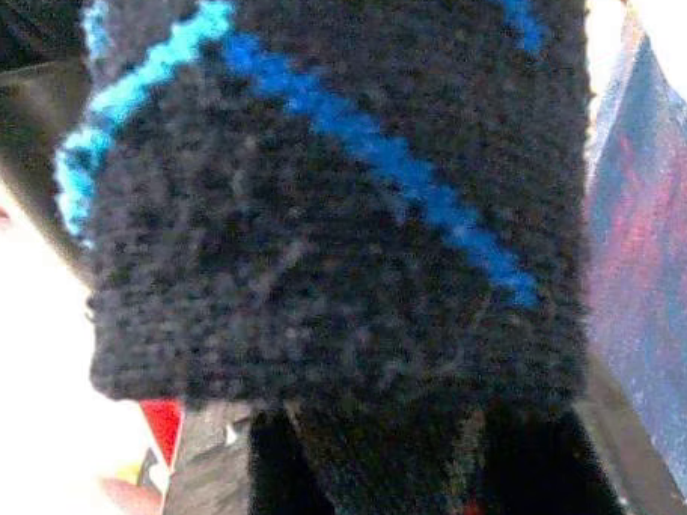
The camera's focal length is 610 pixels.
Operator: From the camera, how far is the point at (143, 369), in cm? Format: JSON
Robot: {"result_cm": 5.2}
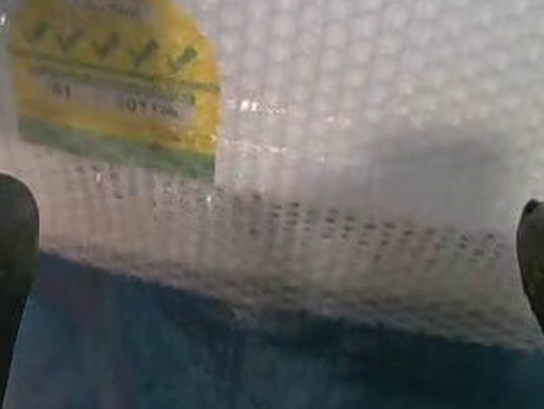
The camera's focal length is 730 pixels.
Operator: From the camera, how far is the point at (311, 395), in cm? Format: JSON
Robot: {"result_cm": 35.3}
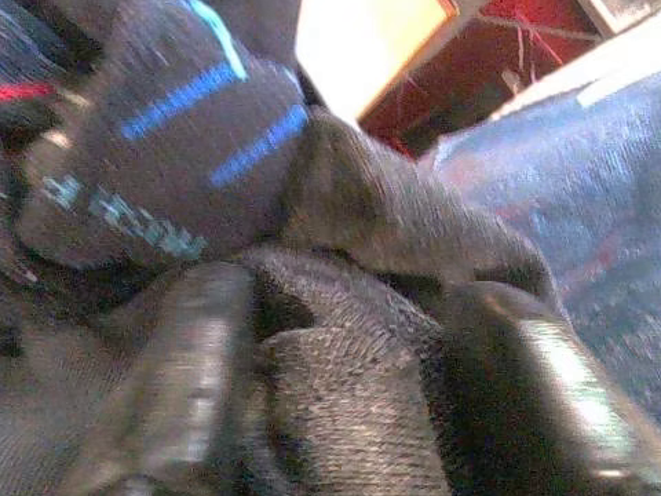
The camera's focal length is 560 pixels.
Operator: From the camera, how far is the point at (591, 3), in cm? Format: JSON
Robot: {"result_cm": 37.6}
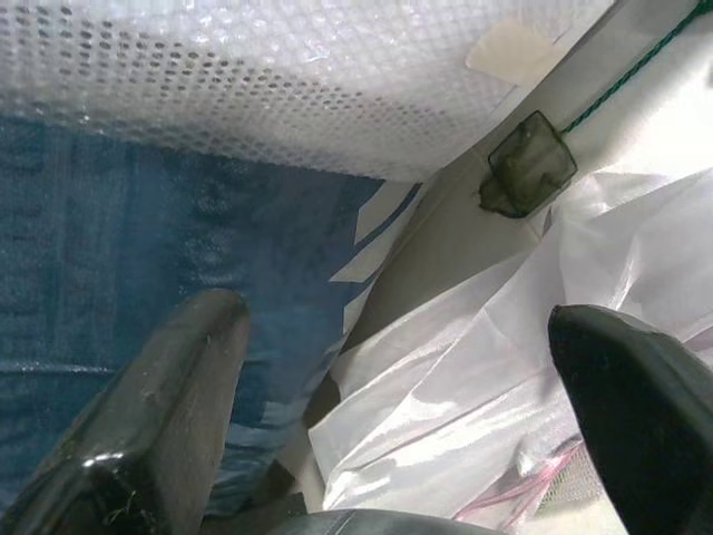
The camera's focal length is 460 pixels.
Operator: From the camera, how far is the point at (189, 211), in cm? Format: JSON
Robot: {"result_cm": 29.8}
